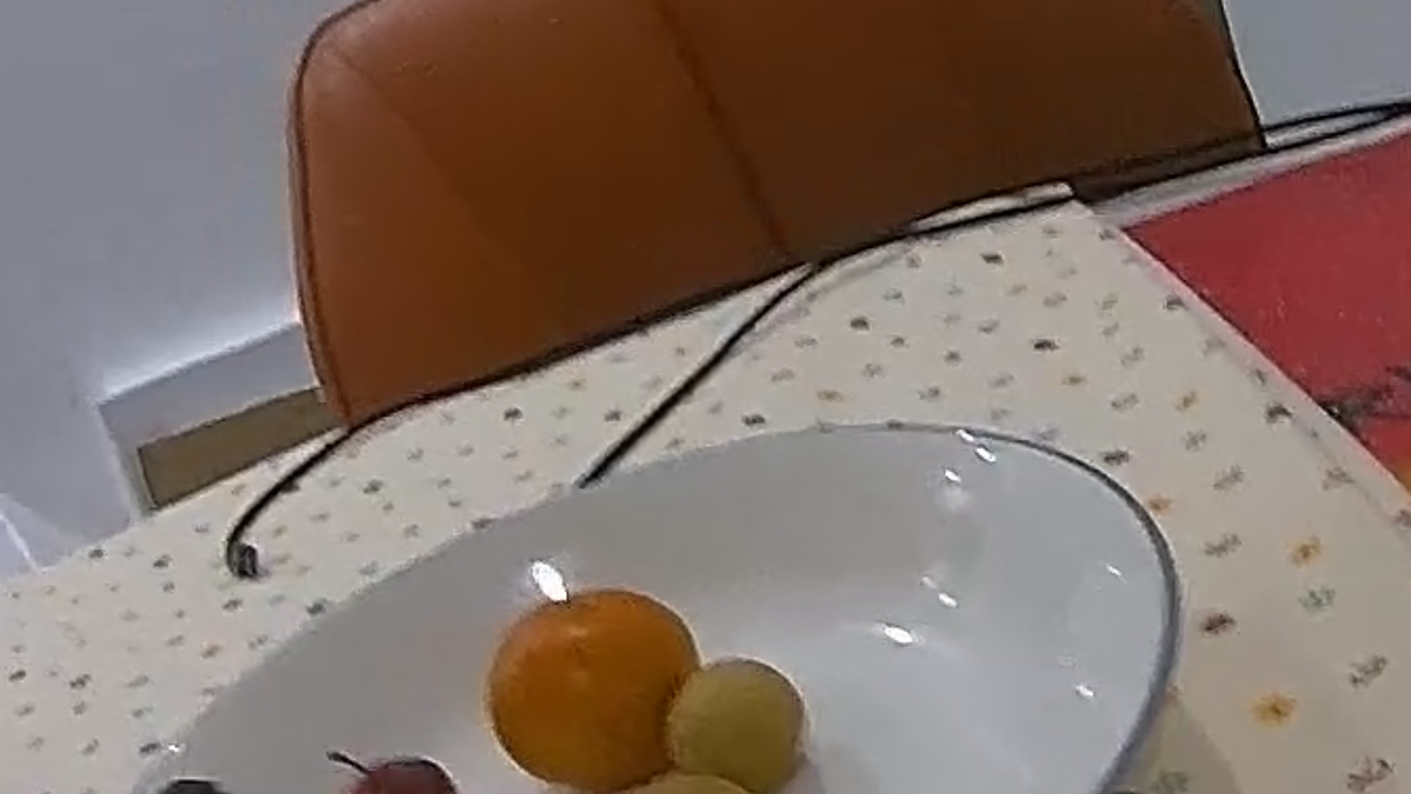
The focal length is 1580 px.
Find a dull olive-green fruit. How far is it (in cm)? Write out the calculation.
Position in the image: (738, 719)
Edges: (674, 699), (801, 745)
Size in the image = sqrt((801 - 674)^2 + (745 - 699)^2) = 135 px
Actual size ≈ 2.5 cm
Distance = focal length * actual size / size in the image = 1580 * 2.5 / 135 = 29.3 cm
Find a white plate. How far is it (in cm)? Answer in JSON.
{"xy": [974, 605], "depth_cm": 30.1}
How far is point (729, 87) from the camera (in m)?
0.765
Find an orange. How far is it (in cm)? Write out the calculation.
Position in the image: (586, 672)
Edges: (559, 787), (616, 590)
Size in the image = sqrt((616 - 559)^2 + (787 - 590)^2) = 205 px
Actual size ≈ 4.0 cm
Distance = focal length * actual size / size in the image = 1580 * 4.0 / 205 = 30.8 cm
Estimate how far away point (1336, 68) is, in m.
1.460
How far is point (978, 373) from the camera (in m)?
0.452
